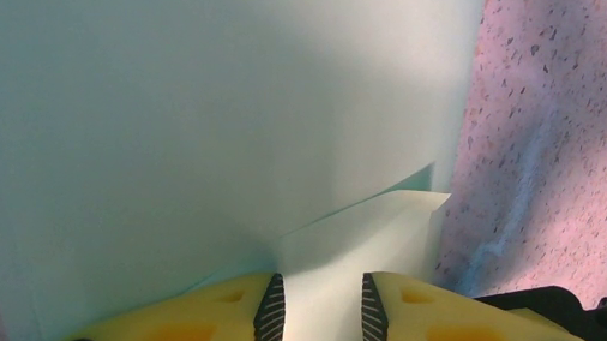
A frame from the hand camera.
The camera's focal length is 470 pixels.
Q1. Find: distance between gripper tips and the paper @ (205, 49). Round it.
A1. 2 inches.

